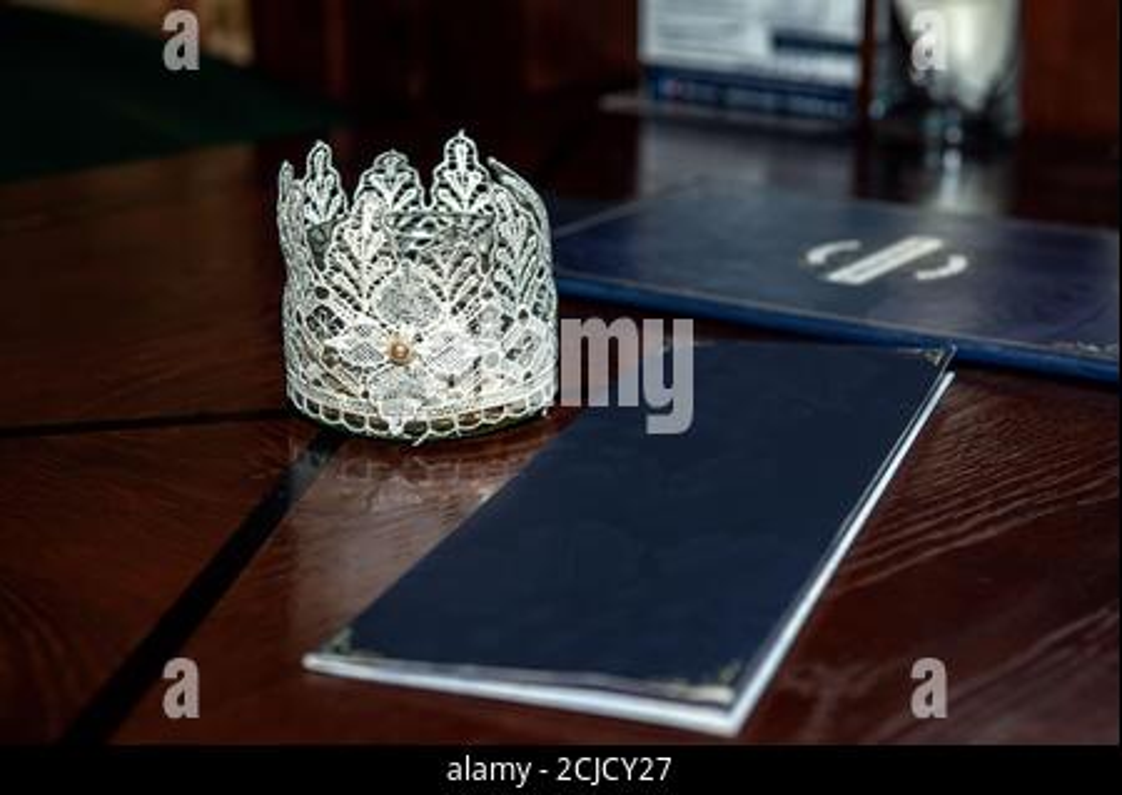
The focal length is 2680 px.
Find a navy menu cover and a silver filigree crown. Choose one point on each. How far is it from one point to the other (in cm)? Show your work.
Navy menu cover: pixel (659, 544), depth ~ 71.2 cm
Silver filigree crown: pixel (417, 295), depth ~ 77.6 cm
Gap in the image plane ~ 9.6 cm
Depth gap = 77.6 - 71.2 = 6.4 cm
Distance = sqrt(gap in the image plane**2 + depth gap**2) = sqrt(9.6**2 + 6.4**2) = 11.5 cm
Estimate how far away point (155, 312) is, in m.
0.96
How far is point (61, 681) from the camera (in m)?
0.66
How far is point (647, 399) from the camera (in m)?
0.83
